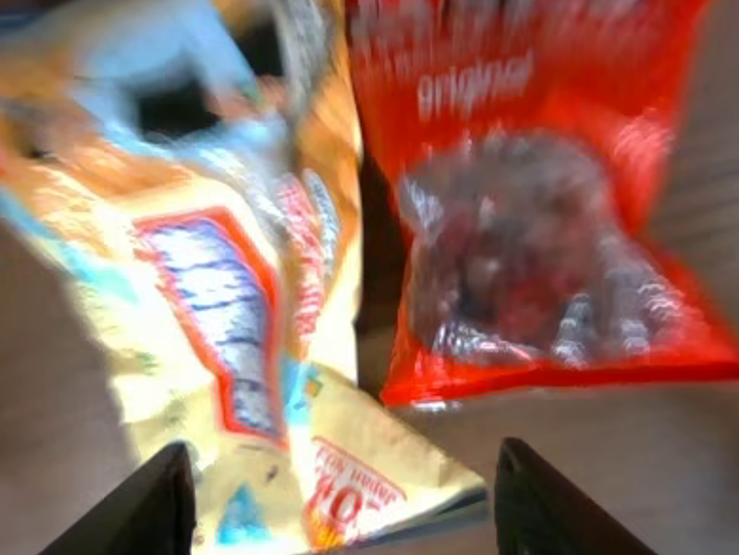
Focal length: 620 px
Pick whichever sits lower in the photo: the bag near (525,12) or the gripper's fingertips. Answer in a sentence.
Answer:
The gripper's fingertips are lower in the photo.
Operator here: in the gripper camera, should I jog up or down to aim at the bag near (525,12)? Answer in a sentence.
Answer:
Move the hand up.
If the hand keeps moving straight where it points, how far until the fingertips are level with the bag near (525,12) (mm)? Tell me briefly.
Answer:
112 mm ahead.
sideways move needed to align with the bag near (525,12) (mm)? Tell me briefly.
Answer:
Roughly 50 mm to the right for the bag near (525,12).
